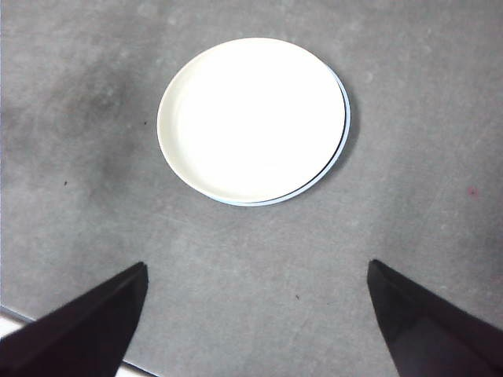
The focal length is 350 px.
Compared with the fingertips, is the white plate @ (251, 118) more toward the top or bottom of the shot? Top.
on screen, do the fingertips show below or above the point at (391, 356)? Above.
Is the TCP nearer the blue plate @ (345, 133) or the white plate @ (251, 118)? The blue plate.
